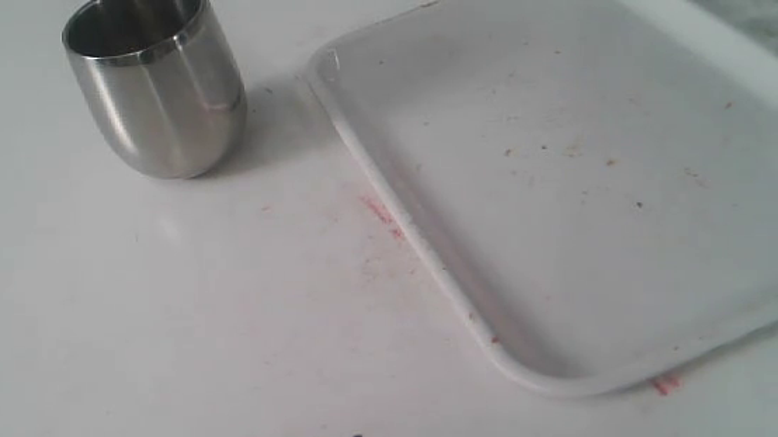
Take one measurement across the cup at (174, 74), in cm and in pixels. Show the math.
True size ≈ 10.0 cm
Endpoints: (90, 111), (230, 51)
Apparent size = √((230 - 90)² + (111 - 51)²) = 152 px
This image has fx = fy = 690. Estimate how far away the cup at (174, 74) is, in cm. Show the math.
Distance from the camera = focal length × true size / apparent size = 690 × 10.0 / 152 = 45.4 cm
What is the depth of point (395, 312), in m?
0.381
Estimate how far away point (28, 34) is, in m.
0.692
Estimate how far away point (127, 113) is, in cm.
44.0
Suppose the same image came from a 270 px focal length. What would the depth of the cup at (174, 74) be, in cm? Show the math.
Distance from the camera = focal length × true size / apparent size = 270 × 10.0 / 152 = 17.8 cm
